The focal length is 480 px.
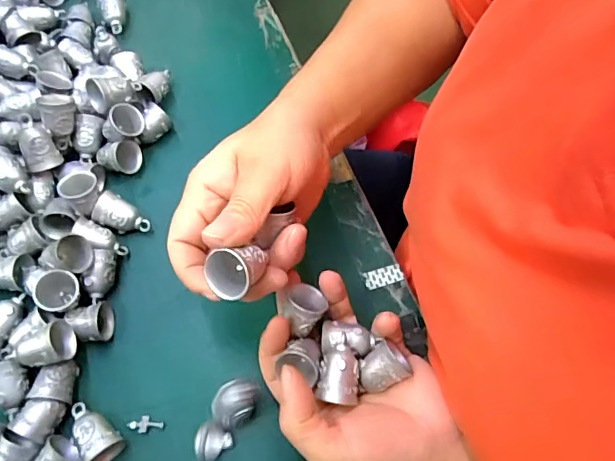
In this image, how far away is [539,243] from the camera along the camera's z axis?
0.664 ft

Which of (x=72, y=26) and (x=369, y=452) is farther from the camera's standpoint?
(x=72, y=26)

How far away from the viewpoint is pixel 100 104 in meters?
0.357

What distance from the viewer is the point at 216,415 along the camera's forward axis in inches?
11.45

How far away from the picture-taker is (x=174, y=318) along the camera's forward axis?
32.8 cm

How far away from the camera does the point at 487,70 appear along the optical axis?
0.230m

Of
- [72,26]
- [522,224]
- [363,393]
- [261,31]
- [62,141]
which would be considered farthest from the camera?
[261,31]

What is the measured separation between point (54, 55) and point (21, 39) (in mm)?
30

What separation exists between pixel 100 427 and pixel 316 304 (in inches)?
5.62

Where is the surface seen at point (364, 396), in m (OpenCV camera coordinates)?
(0.033, 0.095, 0.275)

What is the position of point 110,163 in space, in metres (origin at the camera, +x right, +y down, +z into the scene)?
(-0.144, -0.049, 0.353)

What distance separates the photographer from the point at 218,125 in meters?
0.406

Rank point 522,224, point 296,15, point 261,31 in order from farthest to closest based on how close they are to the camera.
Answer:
point 296,15
point 261,31
point 522,224

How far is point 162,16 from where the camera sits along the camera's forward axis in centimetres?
44.5

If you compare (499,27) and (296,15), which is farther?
(296,15)

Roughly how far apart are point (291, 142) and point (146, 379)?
17.6cm

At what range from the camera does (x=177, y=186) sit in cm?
37.3

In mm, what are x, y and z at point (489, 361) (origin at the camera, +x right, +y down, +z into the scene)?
(82, 59, 216)

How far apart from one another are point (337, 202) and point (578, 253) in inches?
7.86

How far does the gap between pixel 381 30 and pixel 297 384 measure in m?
0.222

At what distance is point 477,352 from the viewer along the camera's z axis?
0.732 feet

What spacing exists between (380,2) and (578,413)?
0.265 meters

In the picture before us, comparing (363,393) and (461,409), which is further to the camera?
(363,393)
